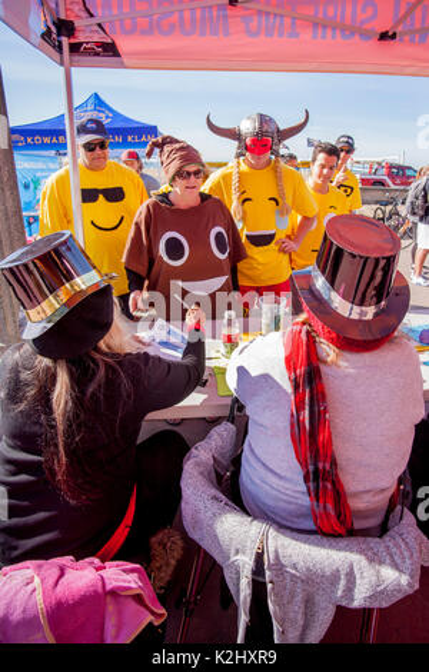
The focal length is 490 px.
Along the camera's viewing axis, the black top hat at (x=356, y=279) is 1.1 m out.
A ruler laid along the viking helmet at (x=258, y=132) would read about 0.4 m.
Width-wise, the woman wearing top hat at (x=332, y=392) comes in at 0.5 m.
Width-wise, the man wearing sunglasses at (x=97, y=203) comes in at 0.5 m.
